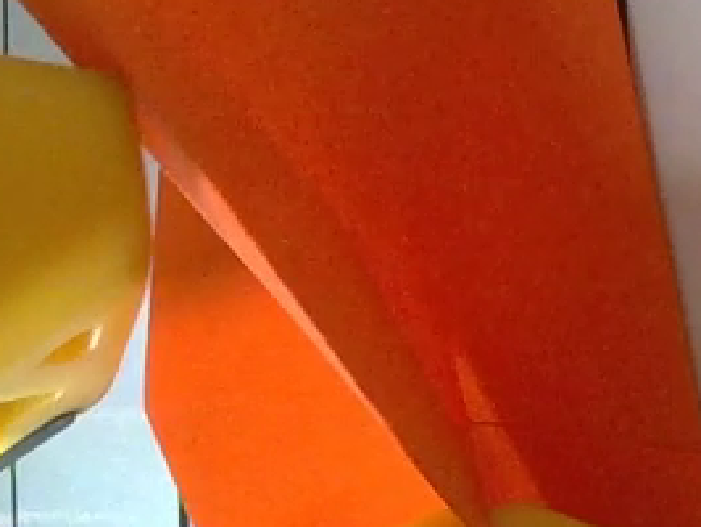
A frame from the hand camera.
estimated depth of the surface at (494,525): 86 mm
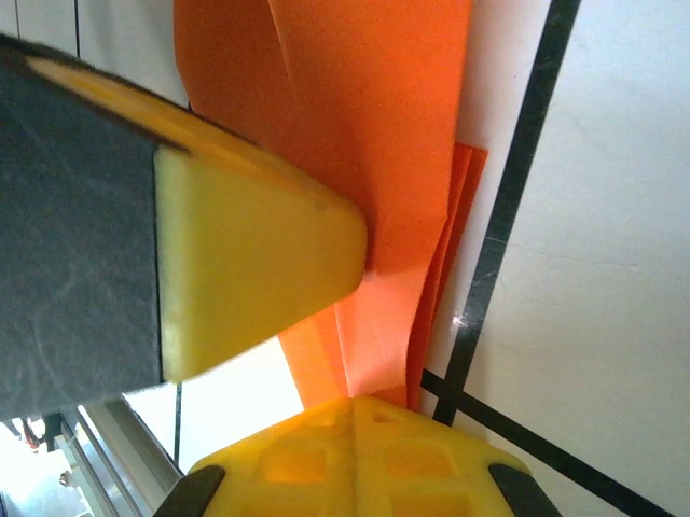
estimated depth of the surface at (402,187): 76 mm
